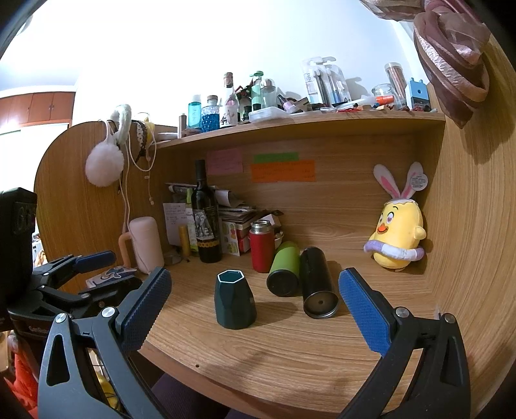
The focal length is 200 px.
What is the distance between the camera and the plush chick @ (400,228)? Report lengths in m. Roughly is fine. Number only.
0.37
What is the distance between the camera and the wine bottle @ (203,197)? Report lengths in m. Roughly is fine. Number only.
0.53
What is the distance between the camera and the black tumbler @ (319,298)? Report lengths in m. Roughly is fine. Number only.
0.30
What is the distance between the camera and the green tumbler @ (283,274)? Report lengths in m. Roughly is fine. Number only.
0.38
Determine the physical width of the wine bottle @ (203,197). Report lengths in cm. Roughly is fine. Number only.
7
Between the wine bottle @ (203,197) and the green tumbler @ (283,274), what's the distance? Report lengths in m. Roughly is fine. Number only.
0.30
